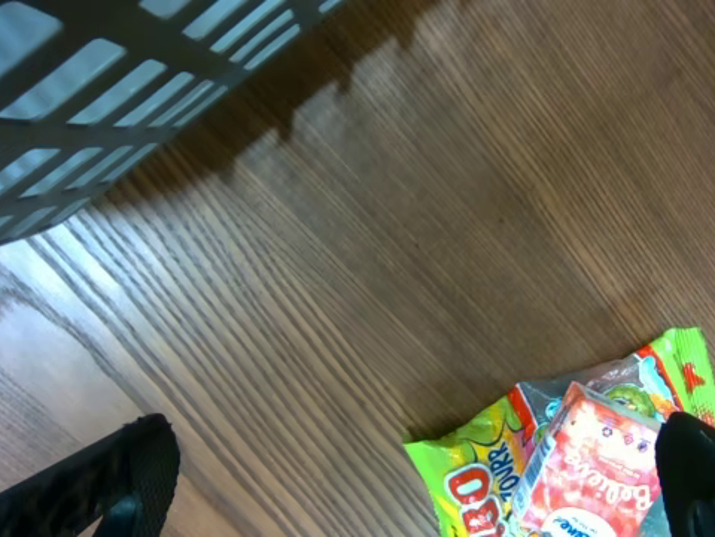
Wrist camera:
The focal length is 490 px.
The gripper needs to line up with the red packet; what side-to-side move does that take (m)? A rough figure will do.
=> right by 0.08 metres
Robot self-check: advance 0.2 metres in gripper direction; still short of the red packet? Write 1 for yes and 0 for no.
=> 0
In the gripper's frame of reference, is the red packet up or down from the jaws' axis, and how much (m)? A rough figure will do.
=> down by 0.12 metres
